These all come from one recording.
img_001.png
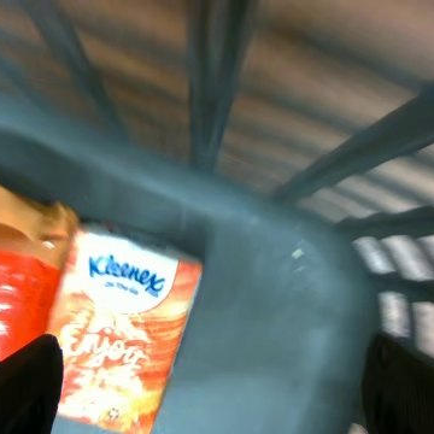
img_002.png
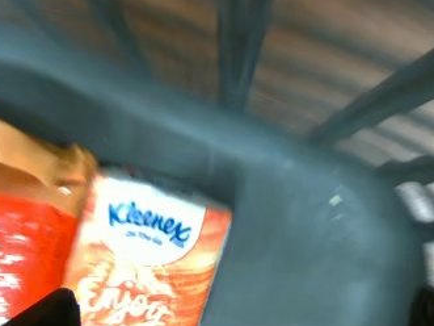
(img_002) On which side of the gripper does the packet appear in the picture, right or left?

left

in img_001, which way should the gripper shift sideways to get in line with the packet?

left

